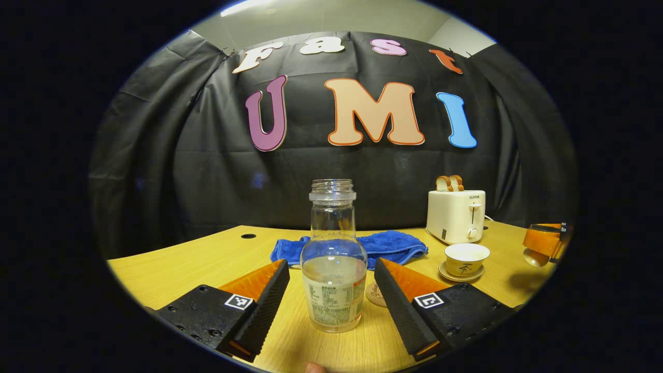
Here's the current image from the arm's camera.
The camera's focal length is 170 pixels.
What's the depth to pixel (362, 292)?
Approximately 13.2 cm
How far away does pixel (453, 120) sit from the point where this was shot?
Approximately 54.2 cm
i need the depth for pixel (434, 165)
Approximately 57.6 cm
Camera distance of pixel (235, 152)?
Approximately 64.0 cm
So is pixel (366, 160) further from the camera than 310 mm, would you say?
Yep
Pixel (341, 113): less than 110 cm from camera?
Yep
